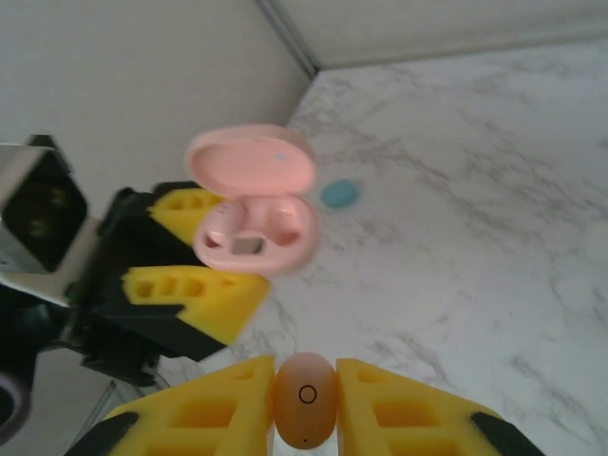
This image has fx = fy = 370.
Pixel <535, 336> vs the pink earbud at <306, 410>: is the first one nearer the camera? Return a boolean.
false
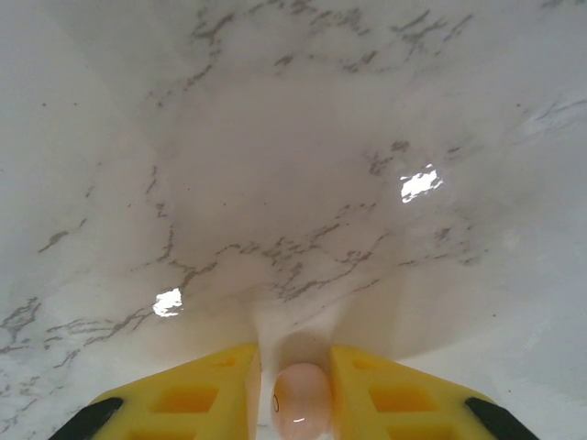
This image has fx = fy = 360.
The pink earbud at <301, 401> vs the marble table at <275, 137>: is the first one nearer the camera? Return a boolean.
false
